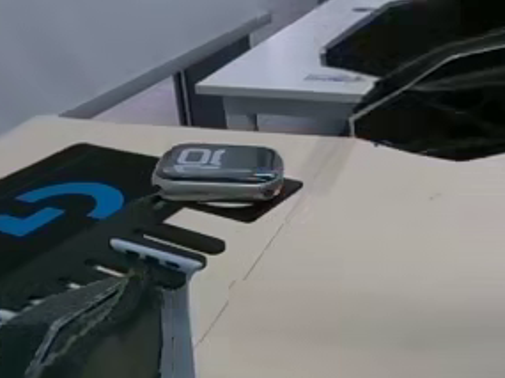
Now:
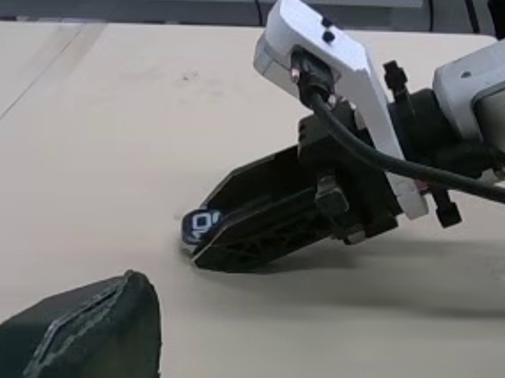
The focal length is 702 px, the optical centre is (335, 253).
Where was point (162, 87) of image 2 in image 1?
[411, 206]
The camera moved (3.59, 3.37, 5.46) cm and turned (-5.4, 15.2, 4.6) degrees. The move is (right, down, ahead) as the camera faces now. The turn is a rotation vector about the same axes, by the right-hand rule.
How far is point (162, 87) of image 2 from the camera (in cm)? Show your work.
Same point in image 1: (411, 206)
Lens distortion: small
Corrected for the turn = (411, 206) rotated by (5.4, -15.2, -4.6) degrees = (217, 140)
Shift in x = 217 - 162 = 55 px
Pixels from centre = 217 - 335 = -118 px
Depth = (focal length * move right - pixels from centre * move ahead) / shift = (702 * 3.59 - (-118) * 5.46) / 55 = (2520.18 - (-644.28)) / 55 = 3164.46 / 55 = 57.5 cm
